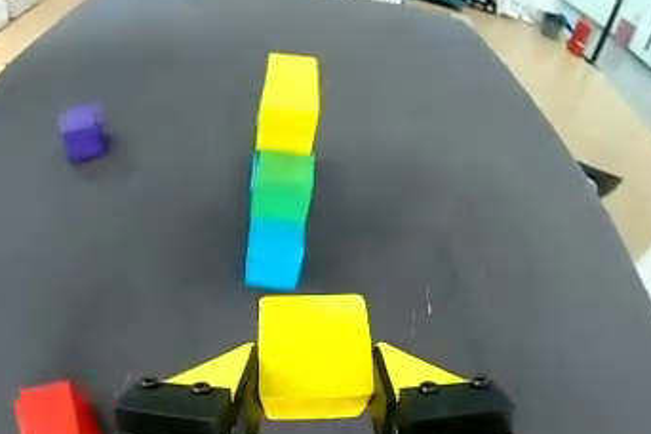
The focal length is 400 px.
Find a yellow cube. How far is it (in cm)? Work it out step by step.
Pixel: (315, 353)
Opposite edges: (259, 357), (372, 357)
Apparent size = 372 - 259 = 113 px
Physical size ≈ 3.1 cm
Depth = focal length · physical size / apparent size = 400 · 3.1 / 113 = 11.0 cm
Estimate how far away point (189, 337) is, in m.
0.194
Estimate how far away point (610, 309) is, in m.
0.252
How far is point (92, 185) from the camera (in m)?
0.252
